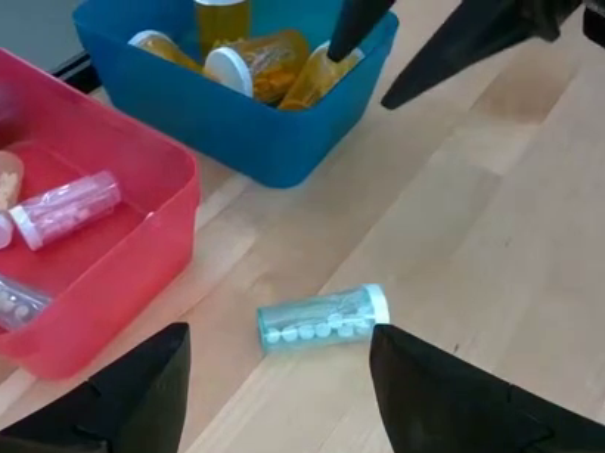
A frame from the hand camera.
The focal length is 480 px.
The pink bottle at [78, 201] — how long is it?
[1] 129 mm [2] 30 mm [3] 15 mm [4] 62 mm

4

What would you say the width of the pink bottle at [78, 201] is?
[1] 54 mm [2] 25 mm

2

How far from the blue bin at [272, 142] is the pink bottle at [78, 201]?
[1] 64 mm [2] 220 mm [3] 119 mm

3

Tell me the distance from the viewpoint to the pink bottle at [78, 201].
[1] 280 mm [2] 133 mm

1

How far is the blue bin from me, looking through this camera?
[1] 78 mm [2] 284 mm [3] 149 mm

2

